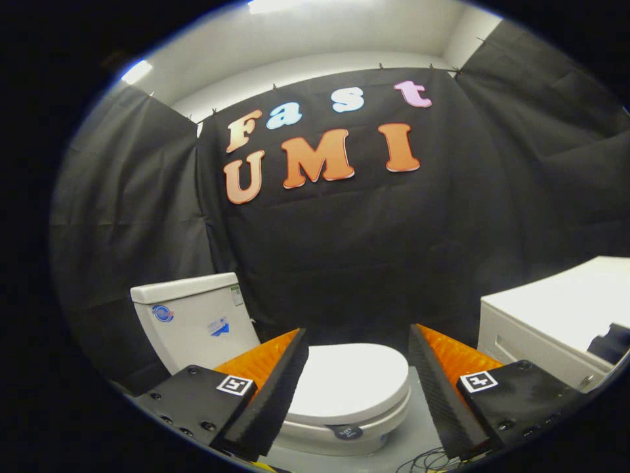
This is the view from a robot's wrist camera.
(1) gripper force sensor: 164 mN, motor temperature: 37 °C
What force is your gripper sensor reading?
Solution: 164 mN
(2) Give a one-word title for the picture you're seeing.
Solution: Bathroom
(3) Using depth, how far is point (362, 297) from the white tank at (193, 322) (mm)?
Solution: 814 mm
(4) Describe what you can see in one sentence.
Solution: Between two black and orange gripper fingers is a white toilet with its lid closed, in front of black curtains with colorful letters spelling "Fast UMI", and a white cabinet-like box stands to the right.
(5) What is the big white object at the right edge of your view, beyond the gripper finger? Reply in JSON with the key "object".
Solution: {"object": "white cabinet-like box"}
